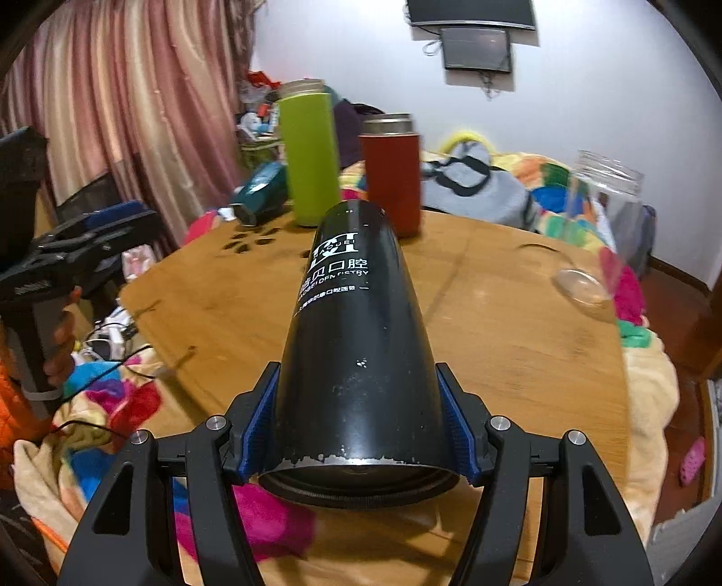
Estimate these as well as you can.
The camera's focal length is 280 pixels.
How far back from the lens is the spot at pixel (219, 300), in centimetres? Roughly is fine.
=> 23
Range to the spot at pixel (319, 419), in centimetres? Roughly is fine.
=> 7
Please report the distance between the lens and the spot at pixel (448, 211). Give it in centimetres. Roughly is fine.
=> 45
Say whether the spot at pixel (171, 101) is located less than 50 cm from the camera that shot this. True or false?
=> False
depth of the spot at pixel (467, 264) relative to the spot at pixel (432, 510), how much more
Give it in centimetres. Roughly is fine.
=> 15
